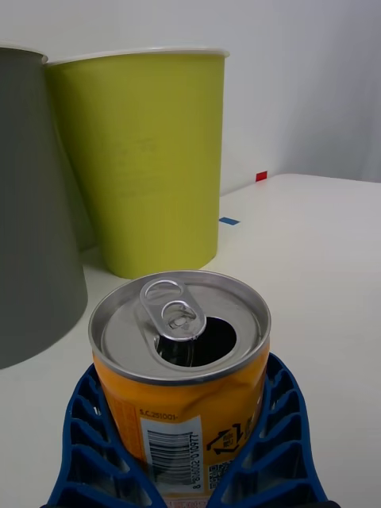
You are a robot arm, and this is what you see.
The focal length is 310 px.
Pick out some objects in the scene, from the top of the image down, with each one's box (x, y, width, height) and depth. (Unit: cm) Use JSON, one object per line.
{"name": "gray trash bin", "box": [0, 46, 87, 322], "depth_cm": 26.3}
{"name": "yellow-green trash bin", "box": [46, 48, 183, 230], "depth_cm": 28.4}
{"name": "red tape piece", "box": [256, 171, 11, 11], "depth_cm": 71.9}
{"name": "blue tape piece", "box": [219, 217, 21, 8], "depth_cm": 52.1}

